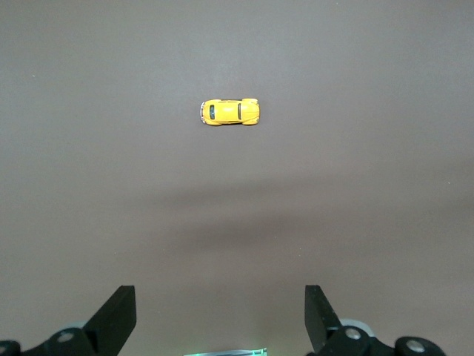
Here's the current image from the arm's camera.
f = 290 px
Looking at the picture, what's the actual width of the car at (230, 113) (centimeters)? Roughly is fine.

Probably around 4 centimeters.

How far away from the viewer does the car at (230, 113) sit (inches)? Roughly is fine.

It's about 20 inches away.

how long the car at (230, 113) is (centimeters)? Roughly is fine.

11 centimeters end to end.

